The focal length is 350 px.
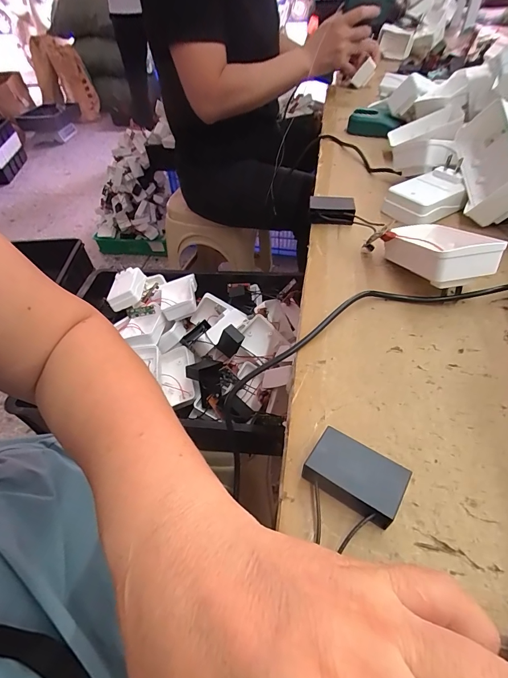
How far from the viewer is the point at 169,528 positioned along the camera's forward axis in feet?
0.413

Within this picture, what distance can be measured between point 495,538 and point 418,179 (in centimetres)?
36.8

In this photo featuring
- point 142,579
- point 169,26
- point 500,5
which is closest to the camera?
point 142,579

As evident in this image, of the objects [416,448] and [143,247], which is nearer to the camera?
[416,448]

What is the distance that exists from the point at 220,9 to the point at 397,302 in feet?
2.184

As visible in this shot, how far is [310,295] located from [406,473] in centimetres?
17.0

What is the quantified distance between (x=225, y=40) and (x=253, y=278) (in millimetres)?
429

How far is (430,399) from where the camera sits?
23.0cm

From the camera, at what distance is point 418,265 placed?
11.20 inches

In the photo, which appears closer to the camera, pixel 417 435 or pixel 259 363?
pixel 417 435

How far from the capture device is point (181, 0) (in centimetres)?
61.2

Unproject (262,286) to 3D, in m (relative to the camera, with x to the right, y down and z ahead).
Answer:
(0.017, -0.104, 0.686)

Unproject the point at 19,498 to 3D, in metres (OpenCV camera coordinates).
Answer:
(-0.196, 0.133, 0.286)

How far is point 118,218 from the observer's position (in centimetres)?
169.0

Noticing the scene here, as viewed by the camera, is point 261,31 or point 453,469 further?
point 261,31

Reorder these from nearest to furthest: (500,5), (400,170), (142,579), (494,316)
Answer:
(142,579)
(494,316)
(400,170)
(500,5)

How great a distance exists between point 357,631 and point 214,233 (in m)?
1.059

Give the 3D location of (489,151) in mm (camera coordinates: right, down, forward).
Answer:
(249, -198, 371)

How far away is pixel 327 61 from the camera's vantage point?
756mm

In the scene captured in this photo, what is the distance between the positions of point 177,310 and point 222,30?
1.685 feet

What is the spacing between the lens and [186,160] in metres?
0.853

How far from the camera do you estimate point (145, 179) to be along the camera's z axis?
1621 millimetres

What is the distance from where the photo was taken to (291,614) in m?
0.097
